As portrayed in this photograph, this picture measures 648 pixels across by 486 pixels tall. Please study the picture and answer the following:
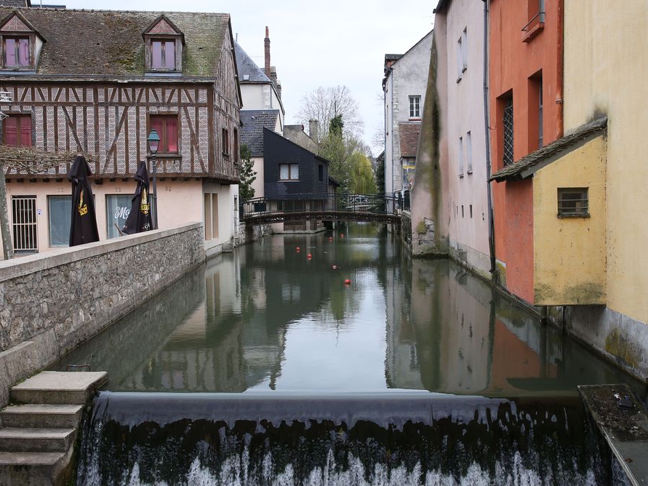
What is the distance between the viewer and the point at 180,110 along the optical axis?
22836 mm

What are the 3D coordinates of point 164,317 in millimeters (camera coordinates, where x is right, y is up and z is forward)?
(-2896, -1357, 12871)

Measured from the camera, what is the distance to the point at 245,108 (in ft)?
161

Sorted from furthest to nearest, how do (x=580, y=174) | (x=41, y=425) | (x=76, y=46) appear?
(x=76, y=46)
(x=580, y=174)
(x=41, y=425)

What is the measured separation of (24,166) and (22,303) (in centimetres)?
1144

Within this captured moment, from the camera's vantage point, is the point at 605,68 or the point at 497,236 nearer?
the point at 605,68

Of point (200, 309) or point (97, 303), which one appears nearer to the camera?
point (97, 303)

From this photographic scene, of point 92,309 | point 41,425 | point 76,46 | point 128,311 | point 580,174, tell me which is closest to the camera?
point 41,425

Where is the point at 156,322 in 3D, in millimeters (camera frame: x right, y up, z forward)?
(-2920, -1386, 12309)

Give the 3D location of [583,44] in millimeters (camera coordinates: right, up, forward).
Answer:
(3312, 2528, 8772)

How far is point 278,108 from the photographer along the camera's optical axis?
2053 inches

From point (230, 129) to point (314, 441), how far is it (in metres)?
21.4

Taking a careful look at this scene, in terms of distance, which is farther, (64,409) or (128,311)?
(128,311)

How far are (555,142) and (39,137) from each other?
18622 millimetres

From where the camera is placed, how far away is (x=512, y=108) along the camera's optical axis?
14089 mm

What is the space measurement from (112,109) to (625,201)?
18.8 m

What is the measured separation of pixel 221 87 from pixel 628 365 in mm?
19374

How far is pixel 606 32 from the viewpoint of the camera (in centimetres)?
790

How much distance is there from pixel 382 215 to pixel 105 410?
988 inches

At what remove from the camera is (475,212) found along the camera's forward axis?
17031 millimetres

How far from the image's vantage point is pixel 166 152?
23021mm

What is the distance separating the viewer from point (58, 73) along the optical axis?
2273cm

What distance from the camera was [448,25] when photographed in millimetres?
21600
